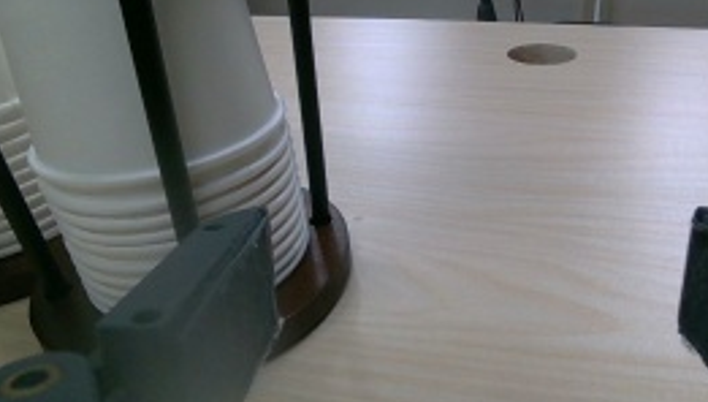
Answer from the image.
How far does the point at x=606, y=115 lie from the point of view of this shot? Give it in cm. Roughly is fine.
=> about 31cm
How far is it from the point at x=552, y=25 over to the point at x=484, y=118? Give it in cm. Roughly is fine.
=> about 20cm
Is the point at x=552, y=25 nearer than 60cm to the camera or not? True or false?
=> true
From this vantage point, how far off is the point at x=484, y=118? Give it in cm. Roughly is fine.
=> about 32cm
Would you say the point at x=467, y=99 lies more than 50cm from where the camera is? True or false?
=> false
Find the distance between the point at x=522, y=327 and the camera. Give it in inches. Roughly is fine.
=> about 7in
